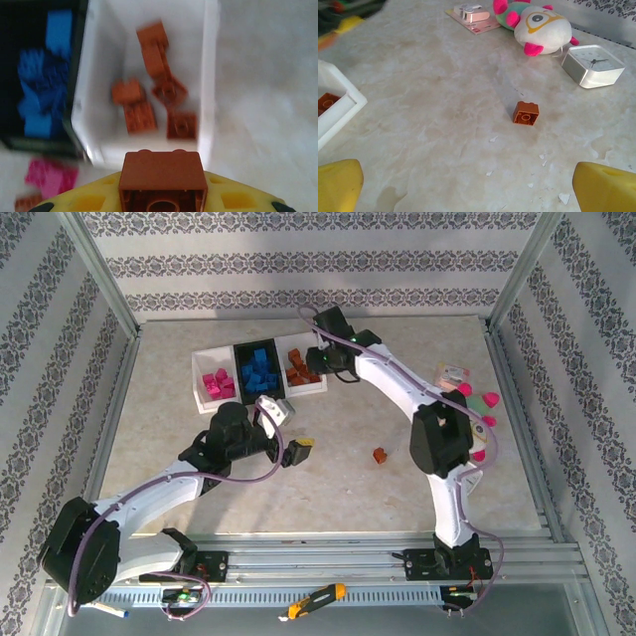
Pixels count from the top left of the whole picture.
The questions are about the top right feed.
Operator: Distance of the pink-and-teal plush toy at column 534, row 19 from the lens? Tell me briefly.
Robot: 43 cm, roughly.
Operator: Going 20 cm along the direction the fingers point: short of the white clock at column 592, row 64 still? Write 1 for yes and 0 for no.
Robot: 1
Operator: how far should the hand go to the side and up or down to be in front of the pink-and-teal plush toy at column 534, row 19
Tell me briefly.
Robot: Go 14 cm right and 2 cm up.
Operator: Which direction and how far sideways to align the fingertips with the white clock at column 592, row 64? Tell me briefly.
Robot: Close to 24 cm right.
